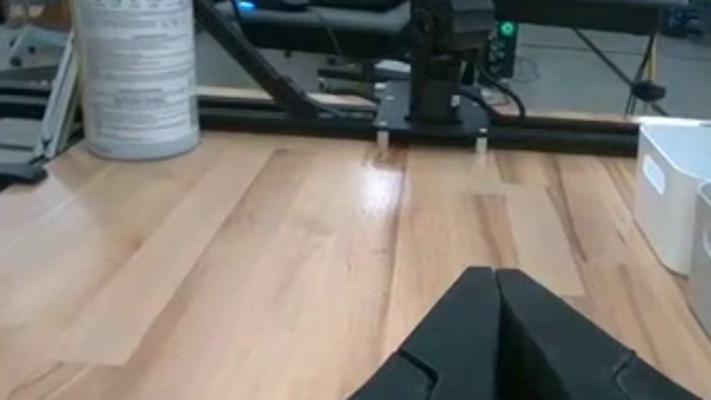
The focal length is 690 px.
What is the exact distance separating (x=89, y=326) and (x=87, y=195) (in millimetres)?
202

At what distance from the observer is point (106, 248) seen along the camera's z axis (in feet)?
1.647

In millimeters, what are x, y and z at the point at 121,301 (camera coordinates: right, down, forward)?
(-141, 62, 438)

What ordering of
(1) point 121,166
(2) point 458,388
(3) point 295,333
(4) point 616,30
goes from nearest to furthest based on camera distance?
(2) point 458,388, (3) point 295,333, (1) point 121,166, (4) point 616,30

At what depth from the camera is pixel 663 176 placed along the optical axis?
47.5cm

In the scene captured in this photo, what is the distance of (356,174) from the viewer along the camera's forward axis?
642 mm

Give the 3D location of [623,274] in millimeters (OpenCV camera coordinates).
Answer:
(191, 53, 469)

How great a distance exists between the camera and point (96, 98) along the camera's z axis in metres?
0.650

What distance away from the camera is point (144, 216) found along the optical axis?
550 millimetres

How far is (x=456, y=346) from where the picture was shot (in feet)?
0.245

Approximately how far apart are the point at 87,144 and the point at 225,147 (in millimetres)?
128

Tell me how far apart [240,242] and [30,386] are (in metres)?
0.181

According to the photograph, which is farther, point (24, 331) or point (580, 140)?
point (580, 140)

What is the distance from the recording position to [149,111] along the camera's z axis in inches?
25.53

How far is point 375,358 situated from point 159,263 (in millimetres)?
180

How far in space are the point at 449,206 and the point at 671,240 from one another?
18.3 cm

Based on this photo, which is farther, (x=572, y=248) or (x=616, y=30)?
(x=616, y=30)

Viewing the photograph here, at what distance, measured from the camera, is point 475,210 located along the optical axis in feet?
1.870

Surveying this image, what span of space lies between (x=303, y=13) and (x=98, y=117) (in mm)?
526

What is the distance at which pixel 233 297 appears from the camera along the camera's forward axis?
1.455 feet

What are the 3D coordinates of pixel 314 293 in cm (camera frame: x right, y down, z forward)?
(-2.5, 6.0, 45.0)

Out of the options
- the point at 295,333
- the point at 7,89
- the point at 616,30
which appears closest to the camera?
the point at 295,333

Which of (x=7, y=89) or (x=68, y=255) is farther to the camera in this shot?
(x=7, y=89)
